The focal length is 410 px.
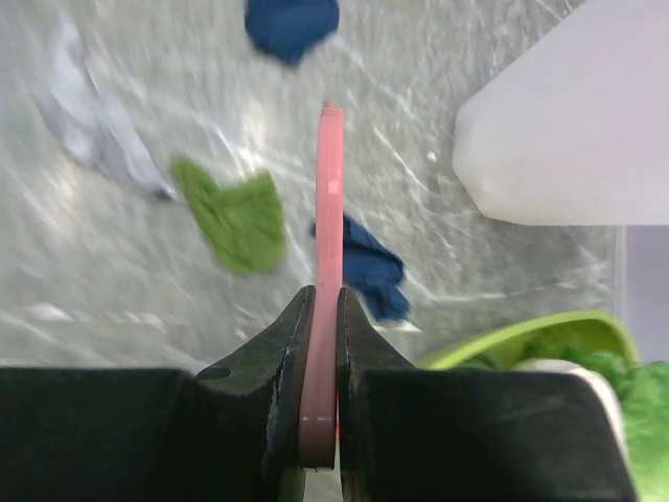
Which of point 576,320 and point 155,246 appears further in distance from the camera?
point 576,320

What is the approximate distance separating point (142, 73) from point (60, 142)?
0.276ft

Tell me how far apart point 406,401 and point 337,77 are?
1.323 feet

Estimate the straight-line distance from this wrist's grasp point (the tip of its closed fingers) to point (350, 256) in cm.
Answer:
22.4

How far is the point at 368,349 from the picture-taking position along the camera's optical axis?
88 millimetres

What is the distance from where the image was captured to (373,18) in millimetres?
413

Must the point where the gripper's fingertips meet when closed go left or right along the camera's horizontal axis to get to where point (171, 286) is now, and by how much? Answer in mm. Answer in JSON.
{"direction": "left", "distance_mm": 132}

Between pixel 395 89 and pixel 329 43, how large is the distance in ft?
0.259

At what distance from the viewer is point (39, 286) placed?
0.298 m

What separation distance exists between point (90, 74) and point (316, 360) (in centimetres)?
33.0

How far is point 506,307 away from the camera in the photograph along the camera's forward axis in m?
0.451

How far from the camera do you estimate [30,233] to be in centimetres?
29.8

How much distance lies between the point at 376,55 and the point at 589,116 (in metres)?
0.227

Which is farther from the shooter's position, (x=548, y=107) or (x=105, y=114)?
(x=105, y=114)

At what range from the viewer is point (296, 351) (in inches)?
3.44

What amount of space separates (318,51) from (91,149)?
216 mm

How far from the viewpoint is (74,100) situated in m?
0.313

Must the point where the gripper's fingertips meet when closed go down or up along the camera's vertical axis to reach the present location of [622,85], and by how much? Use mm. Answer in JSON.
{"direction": "up", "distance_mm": 111}

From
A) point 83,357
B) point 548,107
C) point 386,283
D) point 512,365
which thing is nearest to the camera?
point 548,107

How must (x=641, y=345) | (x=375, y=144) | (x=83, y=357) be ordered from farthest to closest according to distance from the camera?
(x=641, y=345) → (x=375, y=144) → (x=83, y=357)

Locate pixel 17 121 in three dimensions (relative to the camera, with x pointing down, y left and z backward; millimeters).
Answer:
(-94, 239, -300)

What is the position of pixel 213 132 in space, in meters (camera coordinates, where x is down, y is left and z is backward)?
(-0.099, 0.110, -0.350)

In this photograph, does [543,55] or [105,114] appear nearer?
[543,55]

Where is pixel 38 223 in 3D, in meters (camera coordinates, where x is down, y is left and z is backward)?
(-0.019, 0.225, -0.300)

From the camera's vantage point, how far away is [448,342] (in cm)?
42.2

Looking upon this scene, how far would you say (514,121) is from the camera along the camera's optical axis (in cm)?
31.7

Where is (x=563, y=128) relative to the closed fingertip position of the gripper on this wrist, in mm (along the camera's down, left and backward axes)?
(-99, -154, -124)
